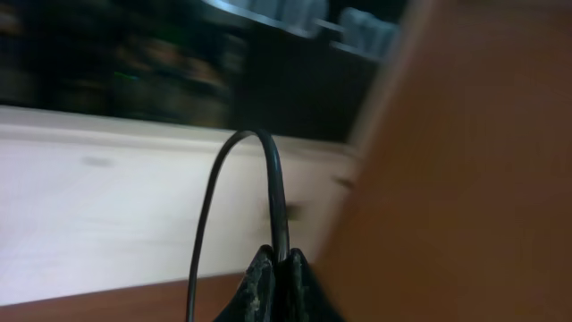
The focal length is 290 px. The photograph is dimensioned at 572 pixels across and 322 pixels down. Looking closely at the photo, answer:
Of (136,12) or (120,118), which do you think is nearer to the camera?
(136,12)

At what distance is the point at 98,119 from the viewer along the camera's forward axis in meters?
0.50

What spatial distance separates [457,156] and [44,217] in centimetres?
77.3

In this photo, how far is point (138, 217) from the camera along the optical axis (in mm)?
581

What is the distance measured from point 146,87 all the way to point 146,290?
0.47m

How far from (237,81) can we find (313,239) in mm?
503

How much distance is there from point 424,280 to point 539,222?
246mm

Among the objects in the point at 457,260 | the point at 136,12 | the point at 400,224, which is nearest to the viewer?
the point at 136,12

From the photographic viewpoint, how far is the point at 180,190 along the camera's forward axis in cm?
59.1

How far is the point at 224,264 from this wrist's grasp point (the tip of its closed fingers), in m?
0.72

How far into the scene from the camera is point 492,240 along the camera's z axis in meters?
0.51

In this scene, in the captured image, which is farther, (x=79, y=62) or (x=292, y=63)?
(x=292, y=63)

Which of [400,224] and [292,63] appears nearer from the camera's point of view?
[292,63]

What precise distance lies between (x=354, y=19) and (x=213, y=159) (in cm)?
41.7

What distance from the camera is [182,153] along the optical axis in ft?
1.81

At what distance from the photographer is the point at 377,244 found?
724mm

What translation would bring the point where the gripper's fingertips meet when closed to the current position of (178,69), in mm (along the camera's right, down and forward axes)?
(-190, -198, 427)

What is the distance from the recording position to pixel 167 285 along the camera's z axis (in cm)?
70.3

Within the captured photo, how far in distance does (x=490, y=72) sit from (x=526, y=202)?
0.24 m

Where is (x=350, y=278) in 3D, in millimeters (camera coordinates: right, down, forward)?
(183, 325, 791)

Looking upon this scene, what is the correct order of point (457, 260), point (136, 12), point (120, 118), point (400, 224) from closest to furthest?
point (136, 12)
point (120, 118)
point (457, 260)
point (400, 224)

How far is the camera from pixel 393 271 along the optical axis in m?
0.68

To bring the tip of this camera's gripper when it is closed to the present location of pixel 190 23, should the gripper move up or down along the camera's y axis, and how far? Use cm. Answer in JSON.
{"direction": "up", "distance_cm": 26.7}

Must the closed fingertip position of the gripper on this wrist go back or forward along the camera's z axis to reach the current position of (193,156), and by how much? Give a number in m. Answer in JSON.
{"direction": "forward", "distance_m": 0.469}

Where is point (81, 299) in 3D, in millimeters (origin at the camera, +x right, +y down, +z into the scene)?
(-431, 298, 613)

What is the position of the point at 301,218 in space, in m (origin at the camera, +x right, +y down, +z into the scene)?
(0.048, 0.158, 0.779)

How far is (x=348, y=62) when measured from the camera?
25.99 inches
